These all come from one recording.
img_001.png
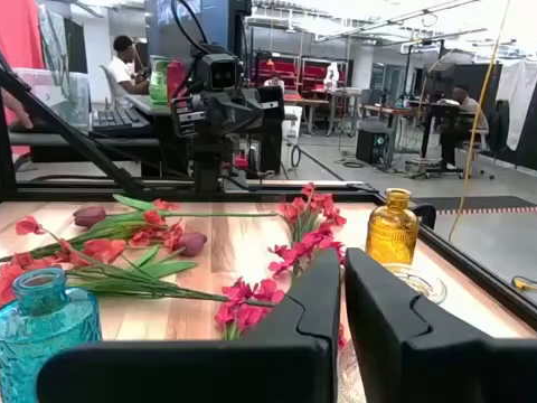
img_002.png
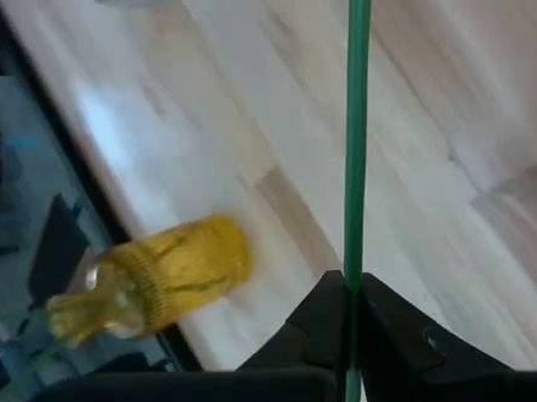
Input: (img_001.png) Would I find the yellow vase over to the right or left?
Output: right
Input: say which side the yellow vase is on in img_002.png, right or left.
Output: left
